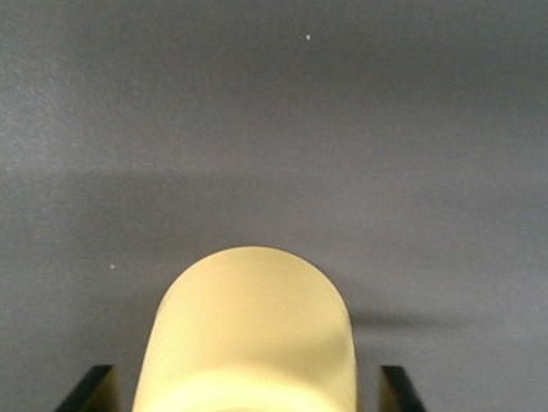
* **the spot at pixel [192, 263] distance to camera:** 184 mm
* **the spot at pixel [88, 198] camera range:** 180 mm
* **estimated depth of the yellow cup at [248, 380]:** 110 mm
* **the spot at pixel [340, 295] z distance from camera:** 187 mm
